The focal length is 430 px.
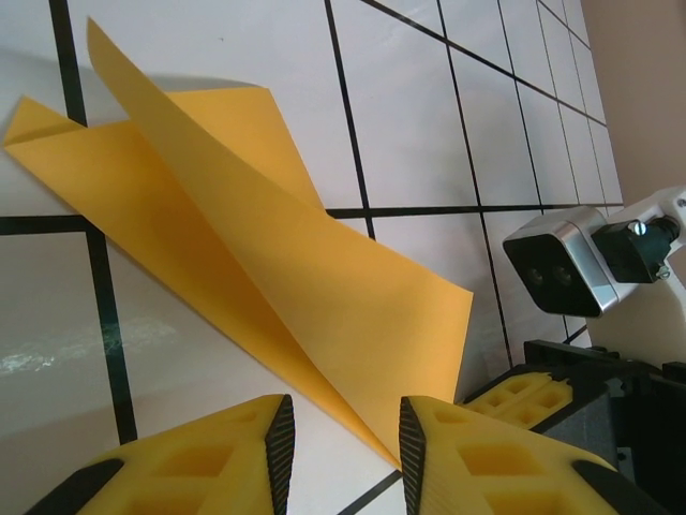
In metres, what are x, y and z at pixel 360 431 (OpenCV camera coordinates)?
(0.007, 0.060, 0.148)

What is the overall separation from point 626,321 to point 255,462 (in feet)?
0.579

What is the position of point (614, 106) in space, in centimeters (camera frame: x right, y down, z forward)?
(37.5, -21.0, 57.5)

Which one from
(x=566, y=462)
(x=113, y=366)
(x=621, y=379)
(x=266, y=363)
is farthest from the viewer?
(x=621, y=379)

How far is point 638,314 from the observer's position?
0.564 feet

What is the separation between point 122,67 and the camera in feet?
0.342

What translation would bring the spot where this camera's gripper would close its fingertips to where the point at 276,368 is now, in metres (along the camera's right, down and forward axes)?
(-0.021, -0.001, 0.034)

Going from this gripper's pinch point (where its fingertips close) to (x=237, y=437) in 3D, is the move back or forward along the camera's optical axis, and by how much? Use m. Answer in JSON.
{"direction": "back", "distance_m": 0.023}

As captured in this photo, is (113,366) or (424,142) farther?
(424,142)

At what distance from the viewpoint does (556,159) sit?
0.358m

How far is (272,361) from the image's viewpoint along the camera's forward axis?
128mm

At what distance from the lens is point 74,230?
0.096 meters

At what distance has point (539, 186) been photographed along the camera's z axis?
0.317 m

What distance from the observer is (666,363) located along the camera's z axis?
0.166 metres

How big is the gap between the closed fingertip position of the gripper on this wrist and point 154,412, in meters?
0.048

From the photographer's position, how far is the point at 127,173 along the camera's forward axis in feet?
0.348

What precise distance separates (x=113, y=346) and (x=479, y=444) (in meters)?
0.082

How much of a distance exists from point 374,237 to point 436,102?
100 millimetres

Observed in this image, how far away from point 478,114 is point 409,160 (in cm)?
9.3

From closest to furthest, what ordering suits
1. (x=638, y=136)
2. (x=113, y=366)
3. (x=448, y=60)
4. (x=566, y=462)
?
1. (x=566, y=462)
2. (x=113, y=366)
3. (x=448, y=60)
4. (x=638, y=136)

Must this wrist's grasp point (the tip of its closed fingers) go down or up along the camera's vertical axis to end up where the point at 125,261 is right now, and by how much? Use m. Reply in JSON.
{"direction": "up", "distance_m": 0.034}

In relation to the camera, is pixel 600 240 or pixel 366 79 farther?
pixel 366 79

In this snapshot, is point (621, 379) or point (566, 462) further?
point (621, 379)

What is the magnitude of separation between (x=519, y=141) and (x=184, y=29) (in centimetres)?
25.0

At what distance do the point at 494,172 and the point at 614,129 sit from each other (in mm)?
437

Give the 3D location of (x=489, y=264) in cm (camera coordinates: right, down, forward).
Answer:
(8.4, 0.3, 23.9)

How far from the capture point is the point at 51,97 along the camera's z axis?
0.097 m
